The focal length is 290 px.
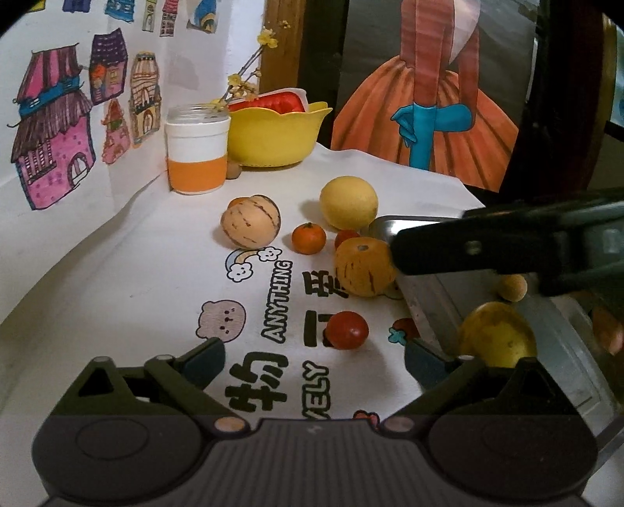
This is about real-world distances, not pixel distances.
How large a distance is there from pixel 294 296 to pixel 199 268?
8.1 centimetres

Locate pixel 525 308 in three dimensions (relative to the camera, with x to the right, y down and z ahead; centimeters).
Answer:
(19.9, 3.6, 21.8)

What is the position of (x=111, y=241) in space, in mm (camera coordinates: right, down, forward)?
(-190, -27, 221)

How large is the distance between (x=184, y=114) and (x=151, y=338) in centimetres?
27.1

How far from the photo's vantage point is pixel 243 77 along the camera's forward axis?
1.555ft

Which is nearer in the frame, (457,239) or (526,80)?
(457,239)

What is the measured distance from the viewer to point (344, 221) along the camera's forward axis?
0.272m

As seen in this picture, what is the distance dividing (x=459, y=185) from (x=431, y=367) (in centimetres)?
48.8

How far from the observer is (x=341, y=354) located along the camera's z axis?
17.0 centimetres

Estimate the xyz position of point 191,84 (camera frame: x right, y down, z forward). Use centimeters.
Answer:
(-17.9, -27.1, 32.9)

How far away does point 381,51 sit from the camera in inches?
23.04

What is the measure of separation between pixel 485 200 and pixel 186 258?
0.946 metres

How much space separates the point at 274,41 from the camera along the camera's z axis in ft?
0.969

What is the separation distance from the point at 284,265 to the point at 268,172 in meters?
0.234

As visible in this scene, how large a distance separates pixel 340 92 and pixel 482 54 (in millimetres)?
450

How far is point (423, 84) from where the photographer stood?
63.1 cm

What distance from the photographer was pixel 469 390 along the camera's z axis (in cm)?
7.1

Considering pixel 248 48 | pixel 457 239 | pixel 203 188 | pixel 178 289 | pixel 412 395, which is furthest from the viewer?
pixel 248 48

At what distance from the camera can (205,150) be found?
29.9 cm

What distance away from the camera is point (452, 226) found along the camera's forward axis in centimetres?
9.5

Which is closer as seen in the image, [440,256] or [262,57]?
[440,256]

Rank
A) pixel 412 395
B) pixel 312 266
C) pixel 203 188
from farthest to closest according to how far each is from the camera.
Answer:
pixel 203 188 → pixel 312 266 → pixel 412 395

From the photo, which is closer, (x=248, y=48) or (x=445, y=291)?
(x=445, y=291)
